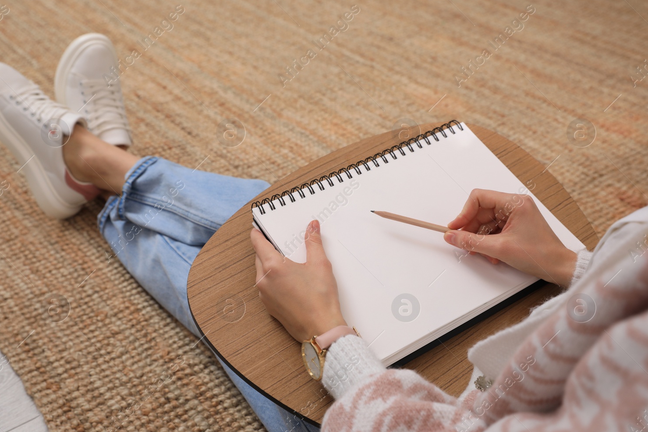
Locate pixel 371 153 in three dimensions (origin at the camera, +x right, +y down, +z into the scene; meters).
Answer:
(0.07, -0.10, 0.76)

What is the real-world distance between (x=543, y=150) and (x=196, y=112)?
0.98m

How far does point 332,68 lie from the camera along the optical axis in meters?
1.58

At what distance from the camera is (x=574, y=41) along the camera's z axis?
1688 mm

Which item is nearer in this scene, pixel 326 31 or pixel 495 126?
pixel 495 126

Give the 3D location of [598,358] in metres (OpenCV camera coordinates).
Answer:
(0.15, 0.08, 0.26)

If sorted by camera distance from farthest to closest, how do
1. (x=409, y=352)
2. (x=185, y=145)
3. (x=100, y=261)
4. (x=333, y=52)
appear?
(x=333, y=52)
(x=185, y=145)
(x=100, y=261)
(x=409, y=352)

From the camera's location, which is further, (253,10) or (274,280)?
(253,10)

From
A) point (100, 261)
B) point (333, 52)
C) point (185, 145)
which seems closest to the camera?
point (100, 261)

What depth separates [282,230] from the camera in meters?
0.60

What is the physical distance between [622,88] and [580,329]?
5.00 feet

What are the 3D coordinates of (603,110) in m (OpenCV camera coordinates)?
(0.82, -0.31, 1.45)

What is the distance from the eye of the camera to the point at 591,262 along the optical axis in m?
0.41

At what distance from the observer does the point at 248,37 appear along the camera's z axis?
5.48 feet

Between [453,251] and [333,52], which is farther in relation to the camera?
[333,52]

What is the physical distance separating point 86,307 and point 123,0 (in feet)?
4.19

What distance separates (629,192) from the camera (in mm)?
1246

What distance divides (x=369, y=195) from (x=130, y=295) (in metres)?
0.62

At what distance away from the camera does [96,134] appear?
3.70 ft

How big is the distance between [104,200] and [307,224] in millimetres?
752

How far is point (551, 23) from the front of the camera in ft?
5.81

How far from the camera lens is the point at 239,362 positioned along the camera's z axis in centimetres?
53

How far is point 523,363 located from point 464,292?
9.7 inches
